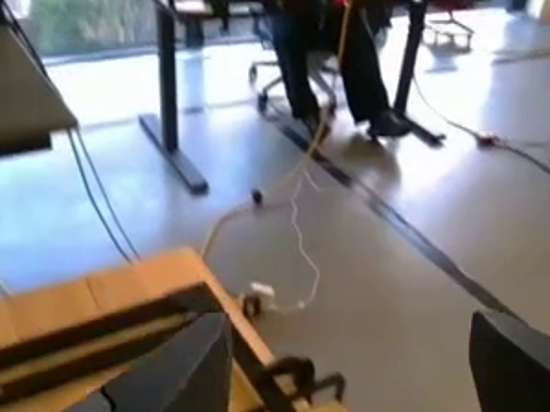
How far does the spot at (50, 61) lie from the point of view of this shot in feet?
12.1 ft
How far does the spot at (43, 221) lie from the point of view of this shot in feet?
7.9 ft
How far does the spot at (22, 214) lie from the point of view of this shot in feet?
8.0 ft
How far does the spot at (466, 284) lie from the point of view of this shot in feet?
7.4 ft
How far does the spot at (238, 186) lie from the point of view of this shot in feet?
8.9 ft
